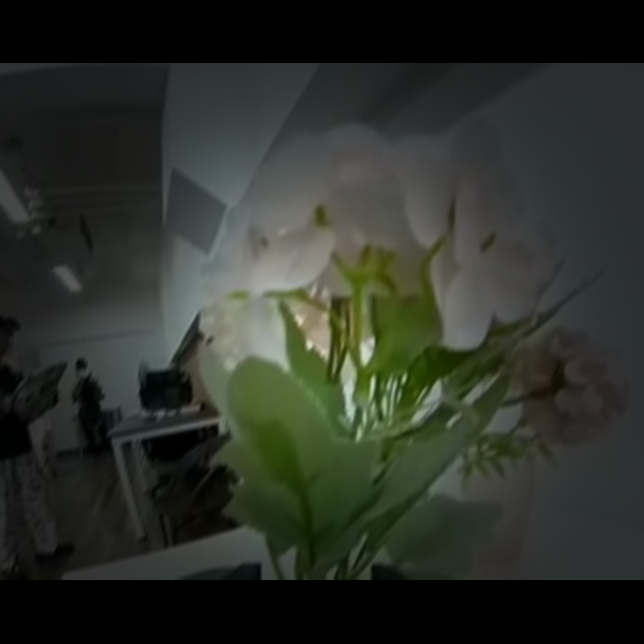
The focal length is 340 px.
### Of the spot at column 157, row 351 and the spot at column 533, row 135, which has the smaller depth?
The spot at column 533, row 135.

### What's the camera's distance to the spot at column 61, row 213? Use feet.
9.1 feet.

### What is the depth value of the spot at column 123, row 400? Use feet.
14.6 feet.

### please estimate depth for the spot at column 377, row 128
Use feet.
2.2 feet.

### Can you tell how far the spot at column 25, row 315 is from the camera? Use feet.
13.3 feet.

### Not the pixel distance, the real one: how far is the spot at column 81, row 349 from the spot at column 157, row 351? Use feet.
3.8 feet.

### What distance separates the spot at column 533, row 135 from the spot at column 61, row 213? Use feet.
12.3 feet.

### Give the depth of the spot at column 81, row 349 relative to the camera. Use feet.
14.2 feet.

